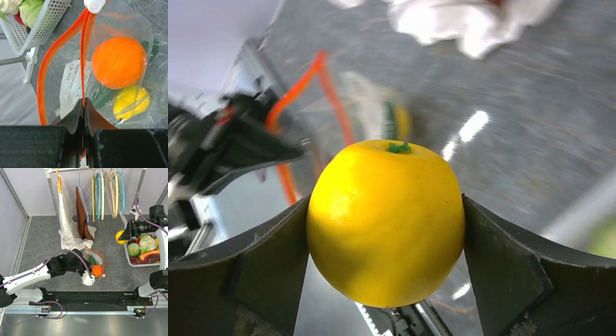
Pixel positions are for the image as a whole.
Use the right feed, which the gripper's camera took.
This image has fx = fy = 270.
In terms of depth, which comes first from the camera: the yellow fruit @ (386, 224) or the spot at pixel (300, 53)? yellow fruit @ (386, 224)
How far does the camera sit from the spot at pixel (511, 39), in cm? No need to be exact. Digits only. 40
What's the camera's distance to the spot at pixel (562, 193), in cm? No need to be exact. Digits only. 36
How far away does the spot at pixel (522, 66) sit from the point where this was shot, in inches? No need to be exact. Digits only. 15
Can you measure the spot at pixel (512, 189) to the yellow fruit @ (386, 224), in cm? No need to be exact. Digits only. 34
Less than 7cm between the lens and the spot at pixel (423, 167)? no
